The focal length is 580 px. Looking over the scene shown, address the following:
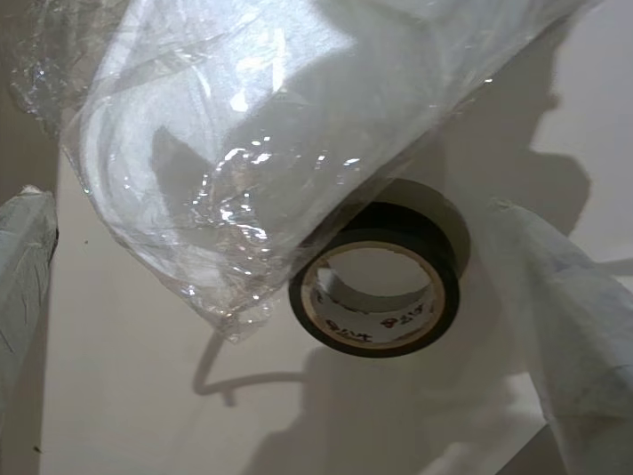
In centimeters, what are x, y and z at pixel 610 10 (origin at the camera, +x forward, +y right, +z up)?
(18.4, 8.4, 6.6)

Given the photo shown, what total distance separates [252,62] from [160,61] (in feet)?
0.097

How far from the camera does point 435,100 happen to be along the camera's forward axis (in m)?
0.166

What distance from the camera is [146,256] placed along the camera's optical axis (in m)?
0.202

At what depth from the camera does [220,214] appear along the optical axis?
0.185 m

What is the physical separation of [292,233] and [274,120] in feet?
0.126

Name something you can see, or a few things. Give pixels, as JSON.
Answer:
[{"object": "small black tape ring", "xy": [375, 287]}]

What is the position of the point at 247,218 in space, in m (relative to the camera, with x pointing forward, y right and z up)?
(0.185, -0.022, 0.006)

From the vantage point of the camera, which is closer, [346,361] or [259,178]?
[259,178]

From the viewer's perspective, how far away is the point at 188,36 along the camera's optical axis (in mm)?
162

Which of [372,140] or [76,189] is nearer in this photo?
[372,140]

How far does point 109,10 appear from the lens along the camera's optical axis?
0.187 m

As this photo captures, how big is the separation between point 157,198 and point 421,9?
97 millimetres

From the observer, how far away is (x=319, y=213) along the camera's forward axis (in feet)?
0.618

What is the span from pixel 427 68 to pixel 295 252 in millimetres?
73

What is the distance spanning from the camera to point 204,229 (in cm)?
18.8

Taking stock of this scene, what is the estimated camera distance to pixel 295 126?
0.169 metres
